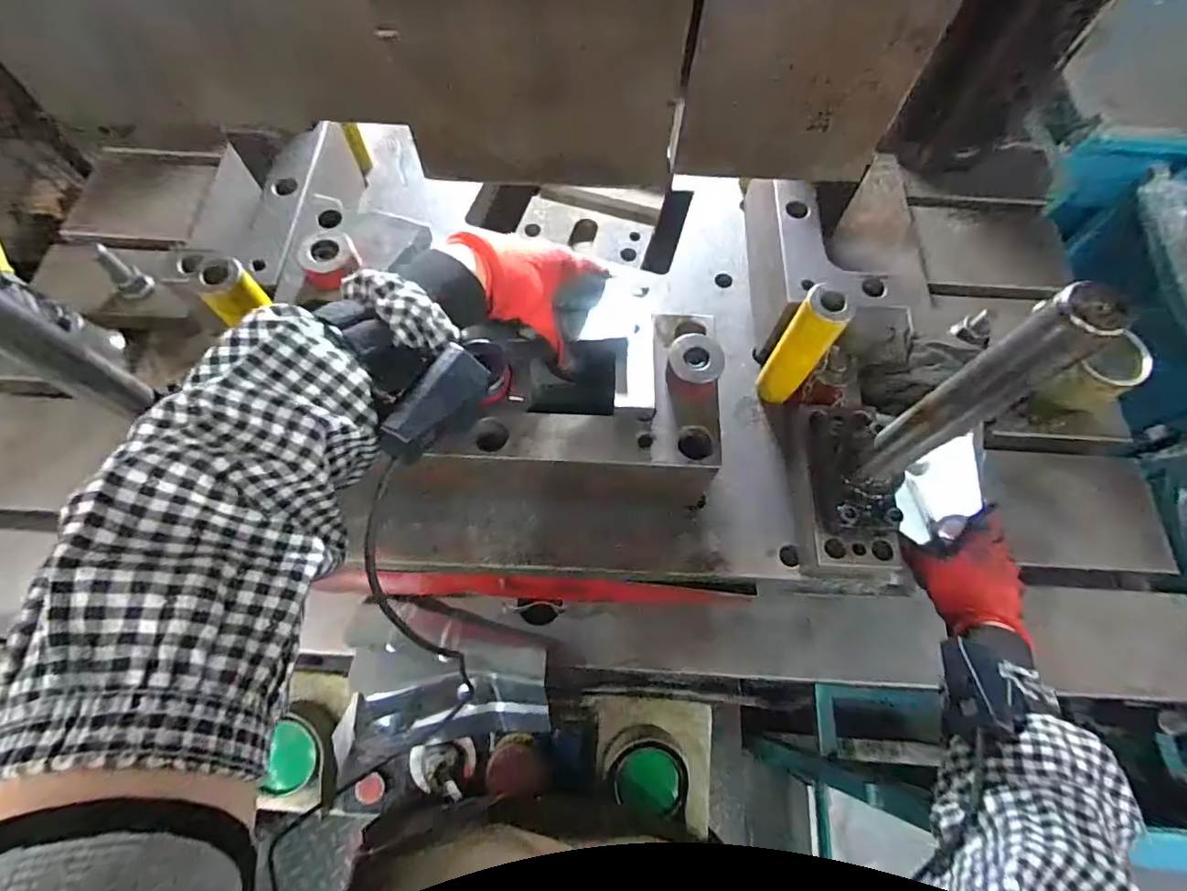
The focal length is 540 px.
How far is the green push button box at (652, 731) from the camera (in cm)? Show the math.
Edges: (692, 701), (692, 833)
Physical size ≈ 13.6 cm
Size in the image = 833 - 701 = 132 px
Depth = focal length × physical size / size in the image = 540 × 13.6 / 132 = 55.6 cm
